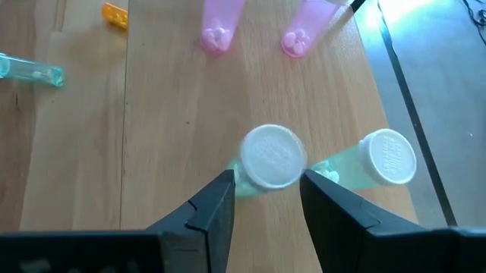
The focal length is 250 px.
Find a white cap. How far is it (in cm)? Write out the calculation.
Location: (272, 152)
Endpoints: (256, 128), (289, 184)
Size in pixels = sqrt((289 - 256)**2 + (184 - 128)**2) = 65 px
Actual size ~ 2.6 cm
Distance from the camera = focal length * actual size / size in pixels = 250 * 2.6 / 65 = 10.0 cm
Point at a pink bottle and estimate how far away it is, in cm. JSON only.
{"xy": [317, 10], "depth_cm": 16.0}
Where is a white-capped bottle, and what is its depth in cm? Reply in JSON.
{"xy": [377, 163], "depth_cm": 11.0}
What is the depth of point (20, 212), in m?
0.234
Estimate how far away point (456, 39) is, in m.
1.995
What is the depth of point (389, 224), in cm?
6.0
